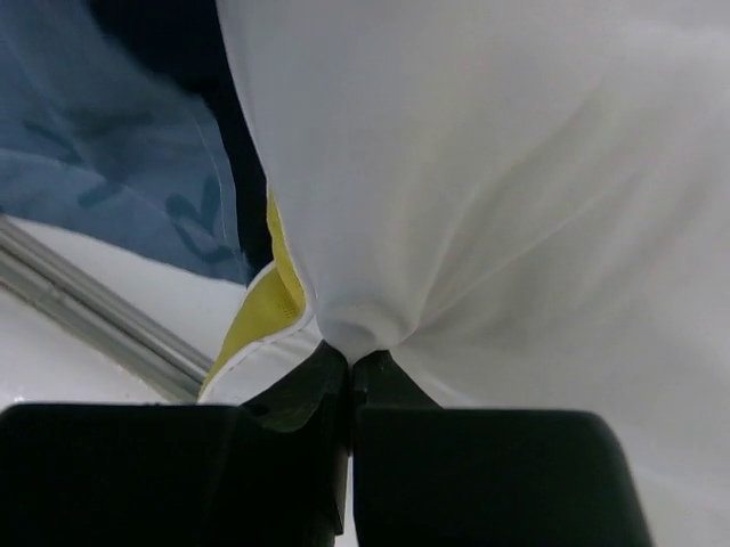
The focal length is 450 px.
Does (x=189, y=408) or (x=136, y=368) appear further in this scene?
(x=136, y=368)

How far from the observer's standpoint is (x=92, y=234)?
0.27 metres

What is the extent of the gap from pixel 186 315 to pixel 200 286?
0.083 feet

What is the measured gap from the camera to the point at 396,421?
1.31 inches

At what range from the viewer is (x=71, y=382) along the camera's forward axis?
1.056 ft

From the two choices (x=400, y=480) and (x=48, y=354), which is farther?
(x=48, y=354)

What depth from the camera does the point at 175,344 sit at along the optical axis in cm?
29.3

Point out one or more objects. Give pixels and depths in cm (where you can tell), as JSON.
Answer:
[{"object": "yellow band", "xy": [268, 308]}, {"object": "pillowcase", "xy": [114, 171], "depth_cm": 23.8}]

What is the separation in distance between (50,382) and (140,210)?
6.97 inches

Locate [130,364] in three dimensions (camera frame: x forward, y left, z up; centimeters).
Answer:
(30.6, 16.9, -6.5)

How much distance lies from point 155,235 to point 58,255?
88 mm

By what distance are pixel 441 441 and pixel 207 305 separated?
264 millimetres

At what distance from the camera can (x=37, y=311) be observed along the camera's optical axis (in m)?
0.30

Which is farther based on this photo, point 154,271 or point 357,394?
point 154,271

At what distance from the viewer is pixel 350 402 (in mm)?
78

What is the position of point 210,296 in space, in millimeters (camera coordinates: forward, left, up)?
(270, 99, -16)

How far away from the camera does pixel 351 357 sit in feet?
0.35

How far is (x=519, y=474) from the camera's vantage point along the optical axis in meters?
0.03
